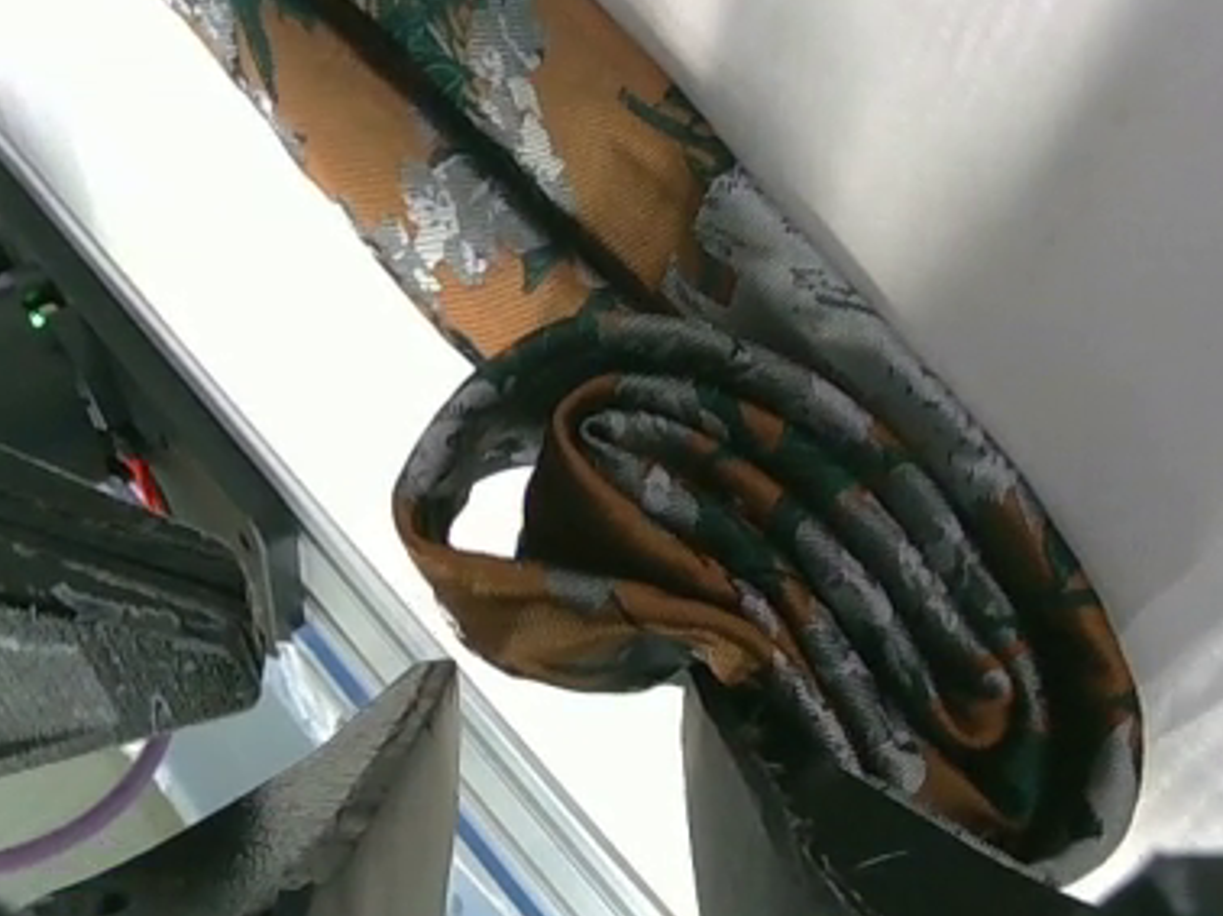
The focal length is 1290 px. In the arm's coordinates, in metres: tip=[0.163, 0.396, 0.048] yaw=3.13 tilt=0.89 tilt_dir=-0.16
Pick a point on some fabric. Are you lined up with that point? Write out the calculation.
Fabric: pixel (774, 513)
Spot straight below the gripper: (776, 529)
Gap right in the image ~ 0.012 m
Gap up in the image ~ 0.021 m
Image right, in the arm's axes = (cos(yaw), sin(yaw)) = (cos(3.13), sin(3.13)) = (-1.000, 0.012)
Image up, in the arm's axes = (-sin(yaw), cos(yaw)) = (-0.012, -1.000)
Move = gap right * image right + gap up * image up = 0.012 * (-1.000, 0.012) + 0.021 * (-0.012, -1.000) = (-0.012, -0.021) m
Goal = tip + move = (0.163, 0.396) + (-0.012, -0.021) = (0.151, 0.375) m
Length of the move = sqrt((-0.012)**2 + (-0.021)**2) = 0.024 m
Lined up (within 0.02 m)? 0.024 >= 0.02, so no
